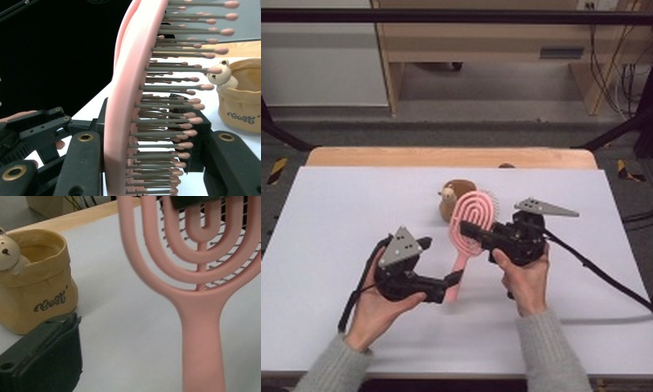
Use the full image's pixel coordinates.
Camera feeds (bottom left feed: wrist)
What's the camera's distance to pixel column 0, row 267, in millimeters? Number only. 217
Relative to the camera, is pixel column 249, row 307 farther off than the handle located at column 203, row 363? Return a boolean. True
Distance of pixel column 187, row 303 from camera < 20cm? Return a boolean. True
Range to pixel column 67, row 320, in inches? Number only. 3.2
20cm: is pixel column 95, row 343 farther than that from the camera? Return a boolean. True
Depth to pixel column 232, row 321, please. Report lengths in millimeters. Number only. 285
